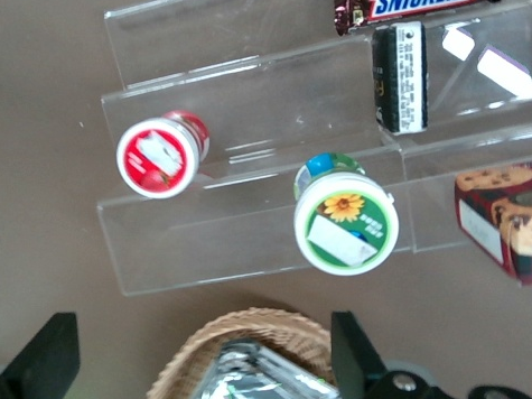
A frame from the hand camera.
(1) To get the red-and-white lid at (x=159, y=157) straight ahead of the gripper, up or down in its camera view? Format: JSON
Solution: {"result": "up"}
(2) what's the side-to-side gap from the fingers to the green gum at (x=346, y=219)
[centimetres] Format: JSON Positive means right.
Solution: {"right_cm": 6.9}
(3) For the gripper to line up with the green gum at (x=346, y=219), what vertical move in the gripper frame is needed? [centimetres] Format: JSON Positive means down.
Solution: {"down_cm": -1.6}
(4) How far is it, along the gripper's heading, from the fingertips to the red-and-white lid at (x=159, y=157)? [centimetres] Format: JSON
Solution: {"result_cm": 14.7}
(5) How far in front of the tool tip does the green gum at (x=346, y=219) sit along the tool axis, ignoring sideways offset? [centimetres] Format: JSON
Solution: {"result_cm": 7.7}
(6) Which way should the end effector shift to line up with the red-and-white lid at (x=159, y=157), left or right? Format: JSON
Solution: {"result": "left"}
